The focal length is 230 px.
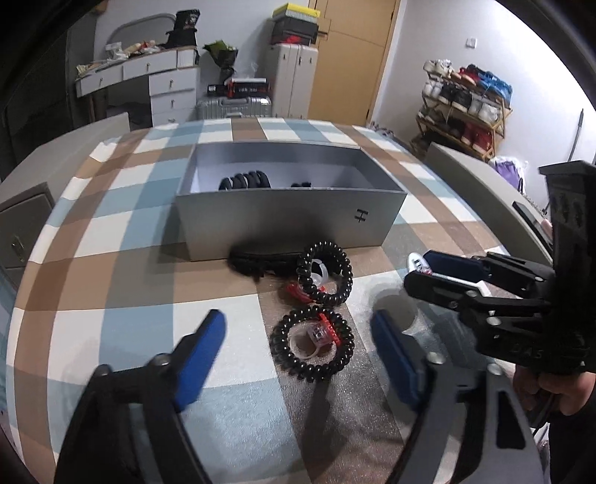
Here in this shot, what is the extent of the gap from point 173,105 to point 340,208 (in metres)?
1.653

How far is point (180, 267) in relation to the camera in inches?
6.60

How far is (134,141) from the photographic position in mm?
337

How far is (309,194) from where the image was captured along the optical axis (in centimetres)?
15.4

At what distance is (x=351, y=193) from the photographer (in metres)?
0.162

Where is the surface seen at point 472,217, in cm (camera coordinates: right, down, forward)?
(30.9, -6.5, 31.8)

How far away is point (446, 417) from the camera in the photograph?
0.041m

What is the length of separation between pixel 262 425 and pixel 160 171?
322 mm

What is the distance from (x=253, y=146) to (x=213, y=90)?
139.3 cm

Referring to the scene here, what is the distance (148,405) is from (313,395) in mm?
101

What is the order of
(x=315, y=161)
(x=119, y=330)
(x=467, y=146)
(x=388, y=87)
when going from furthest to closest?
(x=388, y=87), (x=467, y=146), (x=315, y=161), (x=119, y=330)

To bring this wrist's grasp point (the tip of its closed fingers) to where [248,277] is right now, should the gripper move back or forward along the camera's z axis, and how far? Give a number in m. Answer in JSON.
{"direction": "forward", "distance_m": 0.042}

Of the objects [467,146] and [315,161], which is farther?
[467,146]

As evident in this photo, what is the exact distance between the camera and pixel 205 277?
0.166 meters

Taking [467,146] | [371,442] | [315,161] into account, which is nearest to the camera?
[371,442]

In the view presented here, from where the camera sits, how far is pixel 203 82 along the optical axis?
1.362 m

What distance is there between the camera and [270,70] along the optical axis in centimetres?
127.4

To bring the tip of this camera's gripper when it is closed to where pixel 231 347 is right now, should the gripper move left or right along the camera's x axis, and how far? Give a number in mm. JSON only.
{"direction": "left", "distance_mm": 42}

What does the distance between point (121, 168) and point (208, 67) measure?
1.756m

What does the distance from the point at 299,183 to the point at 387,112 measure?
2.359 m

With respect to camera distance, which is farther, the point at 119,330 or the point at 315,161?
the point at 315,161

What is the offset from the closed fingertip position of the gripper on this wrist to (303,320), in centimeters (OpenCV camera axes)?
(0.4, 1.1, 2.4)

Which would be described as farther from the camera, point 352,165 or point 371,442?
point 352,165

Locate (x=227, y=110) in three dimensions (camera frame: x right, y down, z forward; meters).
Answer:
(-0.424, -0.864, 1.136)

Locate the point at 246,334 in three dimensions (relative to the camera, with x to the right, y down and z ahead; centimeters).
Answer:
(-3.4, 5.2, 14.1)

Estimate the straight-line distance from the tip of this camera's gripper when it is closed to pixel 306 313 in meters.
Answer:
0.023

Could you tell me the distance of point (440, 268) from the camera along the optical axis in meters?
0.162
